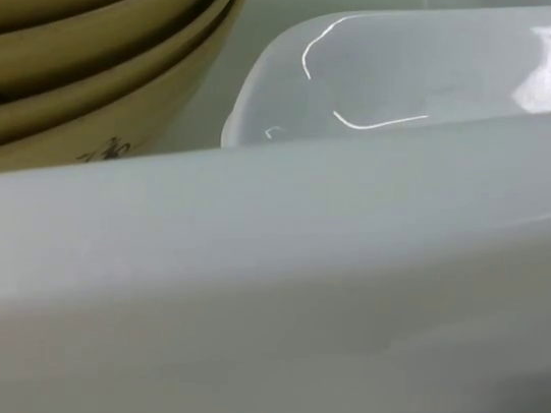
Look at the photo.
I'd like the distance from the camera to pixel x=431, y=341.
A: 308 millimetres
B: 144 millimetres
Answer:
B
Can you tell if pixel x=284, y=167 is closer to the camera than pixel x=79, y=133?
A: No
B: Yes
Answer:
B
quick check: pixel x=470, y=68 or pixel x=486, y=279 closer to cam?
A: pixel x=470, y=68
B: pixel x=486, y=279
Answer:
B
